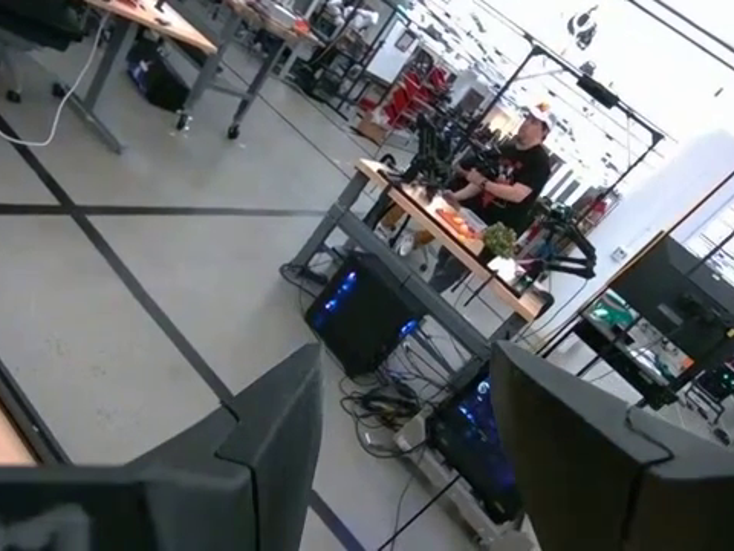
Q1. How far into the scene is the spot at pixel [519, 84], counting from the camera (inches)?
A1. ~163.7in

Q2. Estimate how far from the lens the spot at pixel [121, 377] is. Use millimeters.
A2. ~1730mm

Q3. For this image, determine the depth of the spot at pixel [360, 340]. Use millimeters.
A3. ~2641mm

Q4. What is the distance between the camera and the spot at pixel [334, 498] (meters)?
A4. ~1.916m

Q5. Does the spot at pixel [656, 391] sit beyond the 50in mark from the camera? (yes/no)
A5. yes

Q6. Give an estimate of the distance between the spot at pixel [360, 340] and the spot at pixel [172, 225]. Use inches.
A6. ~46.9in

